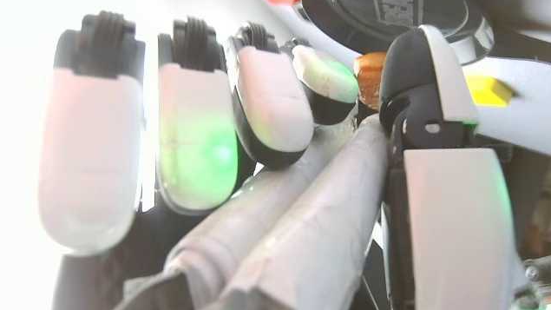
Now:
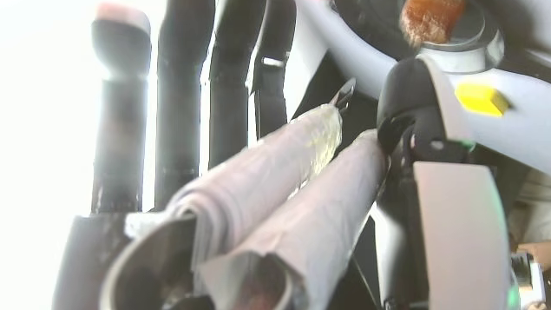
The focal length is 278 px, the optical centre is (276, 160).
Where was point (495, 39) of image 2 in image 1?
[481, 26]
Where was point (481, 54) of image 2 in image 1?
[469, 43]
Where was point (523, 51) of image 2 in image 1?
[516, 34]
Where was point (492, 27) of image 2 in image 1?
[476, 13]
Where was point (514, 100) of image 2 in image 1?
[518, 87]
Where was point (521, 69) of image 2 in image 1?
[517, 53]
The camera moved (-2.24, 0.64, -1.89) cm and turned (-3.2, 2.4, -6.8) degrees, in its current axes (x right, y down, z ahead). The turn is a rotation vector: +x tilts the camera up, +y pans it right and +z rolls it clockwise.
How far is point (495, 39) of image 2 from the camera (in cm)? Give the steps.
Same point in image 1: (481, 26)
Lens distortion: too large to triangulate
Depth ≈ 20.3 cm
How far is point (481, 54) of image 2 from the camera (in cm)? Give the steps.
Same point in image 1: (469, 43)
Lens distortion: too large to triangulate
Depth ≈ 22.3 cm
